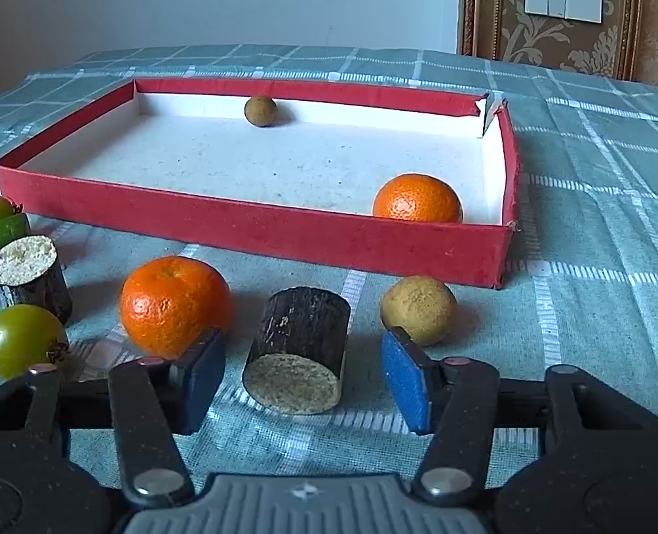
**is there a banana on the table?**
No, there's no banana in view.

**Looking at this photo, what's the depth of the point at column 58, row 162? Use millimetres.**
320 mm or so.

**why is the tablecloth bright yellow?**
It isn't, it's blue-green with white lines

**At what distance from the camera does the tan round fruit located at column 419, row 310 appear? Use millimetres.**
That's 184 mm.

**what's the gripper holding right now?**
Nothing, the jaws are open

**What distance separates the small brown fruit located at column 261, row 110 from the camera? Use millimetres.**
Maybe 366 mm.

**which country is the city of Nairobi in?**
Kenya

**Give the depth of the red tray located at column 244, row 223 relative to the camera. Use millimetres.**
About 231 mm from the camera.

